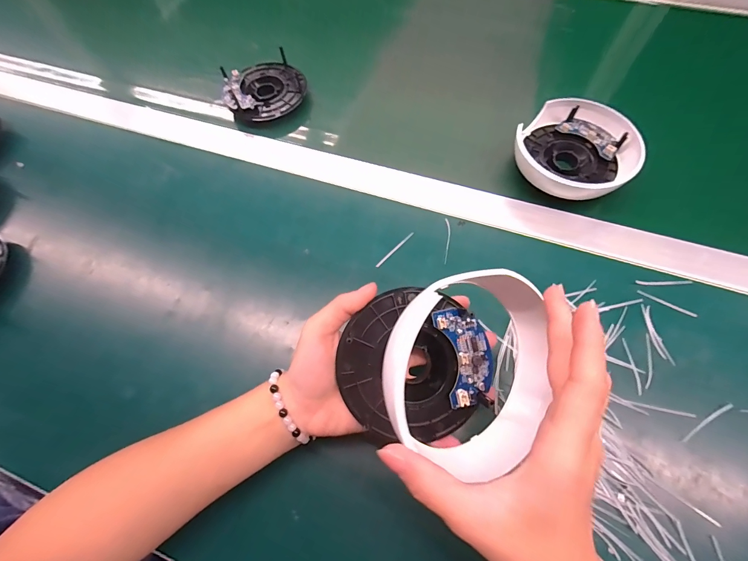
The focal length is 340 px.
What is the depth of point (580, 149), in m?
0.33
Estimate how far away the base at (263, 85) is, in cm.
42.7
